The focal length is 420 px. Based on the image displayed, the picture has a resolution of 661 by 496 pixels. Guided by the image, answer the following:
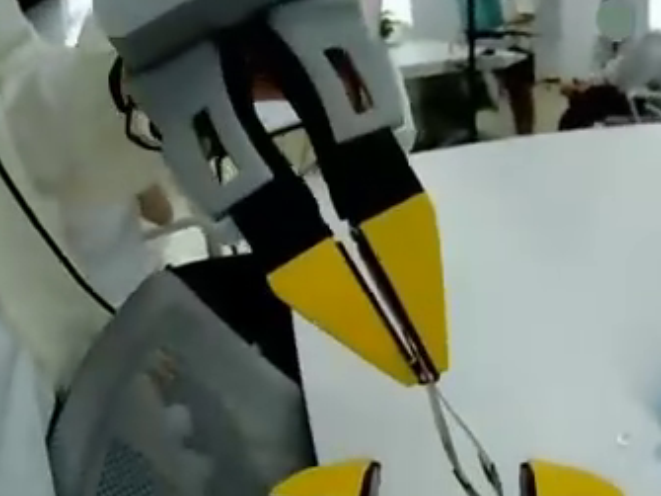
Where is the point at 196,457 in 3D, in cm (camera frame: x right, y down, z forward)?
(-9.6, 13.2, 24.1)

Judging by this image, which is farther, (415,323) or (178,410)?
(178,410)

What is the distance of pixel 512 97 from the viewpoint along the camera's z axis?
2434 mm

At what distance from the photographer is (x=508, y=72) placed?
7.695 feet

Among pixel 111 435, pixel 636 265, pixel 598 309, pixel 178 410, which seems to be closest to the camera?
pixel 111 435

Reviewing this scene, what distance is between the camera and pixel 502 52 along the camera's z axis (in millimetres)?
2056

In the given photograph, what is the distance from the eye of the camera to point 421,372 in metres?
0.105

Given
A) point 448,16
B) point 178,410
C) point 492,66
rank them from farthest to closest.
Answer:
point 448,16 > point 492,66 > point 178,410

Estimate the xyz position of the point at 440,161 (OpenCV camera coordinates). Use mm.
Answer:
(191, -155, 711)

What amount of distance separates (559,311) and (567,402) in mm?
109

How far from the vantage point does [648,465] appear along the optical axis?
0.195m

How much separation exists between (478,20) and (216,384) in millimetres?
1864

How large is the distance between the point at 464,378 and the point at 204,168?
10.86 inches

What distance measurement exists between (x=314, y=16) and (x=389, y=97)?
0.038m

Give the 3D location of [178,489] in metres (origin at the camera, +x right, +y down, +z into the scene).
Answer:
(-0.105, 0.143, 0.218)

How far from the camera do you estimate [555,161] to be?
0.640 metres

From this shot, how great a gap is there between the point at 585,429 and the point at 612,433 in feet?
0.072

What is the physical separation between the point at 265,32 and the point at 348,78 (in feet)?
0.108

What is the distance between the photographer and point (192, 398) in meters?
0.261

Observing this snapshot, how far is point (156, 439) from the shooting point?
22.6 cm

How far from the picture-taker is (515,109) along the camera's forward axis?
8.093 feet

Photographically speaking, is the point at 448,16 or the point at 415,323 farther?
the point at 448,16
